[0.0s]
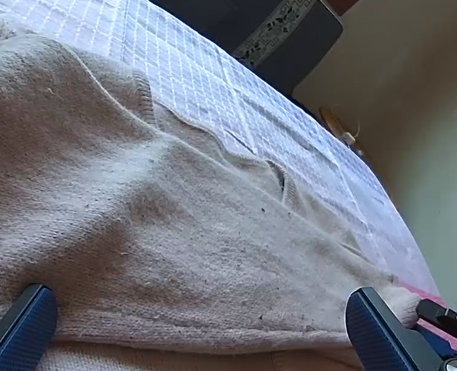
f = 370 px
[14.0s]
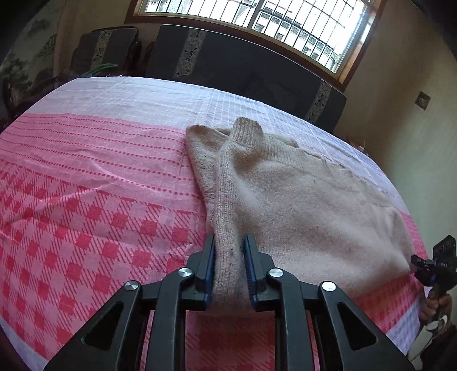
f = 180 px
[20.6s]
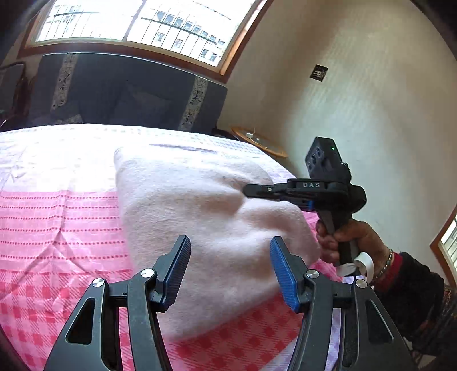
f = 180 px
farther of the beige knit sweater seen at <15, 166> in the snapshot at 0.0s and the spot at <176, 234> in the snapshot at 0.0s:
The spot at <176, 234> in the snapshot at 0.0s.
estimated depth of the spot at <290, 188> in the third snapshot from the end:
33 centimetres.
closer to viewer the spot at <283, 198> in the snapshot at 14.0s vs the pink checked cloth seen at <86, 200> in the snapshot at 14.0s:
The pink checked cloth seen at <86, 200> in the snapshot at 14.0s.
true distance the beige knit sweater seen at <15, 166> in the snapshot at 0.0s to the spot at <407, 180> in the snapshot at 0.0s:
192 centimetres.
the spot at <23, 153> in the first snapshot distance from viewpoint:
12 centimetres.
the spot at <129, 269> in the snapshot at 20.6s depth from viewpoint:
15 centimetres.
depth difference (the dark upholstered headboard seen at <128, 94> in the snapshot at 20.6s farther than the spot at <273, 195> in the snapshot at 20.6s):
60 centimetres.
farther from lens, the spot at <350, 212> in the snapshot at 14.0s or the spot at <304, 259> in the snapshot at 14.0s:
The spot at <350, 212> in the snapshot at 14.0s.
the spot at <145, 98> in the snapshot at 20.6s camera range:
90 centimetres.
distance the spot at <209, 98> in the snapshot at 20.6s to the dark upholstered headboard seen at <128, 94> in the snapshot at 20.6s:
64 centimetres.
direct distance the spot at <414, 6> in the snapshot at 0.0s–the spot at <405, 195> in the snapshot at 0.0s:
96 centimetres.
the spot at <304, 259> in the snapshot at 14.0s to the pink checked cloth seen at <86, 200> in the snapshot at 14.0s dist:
19 centimetres.
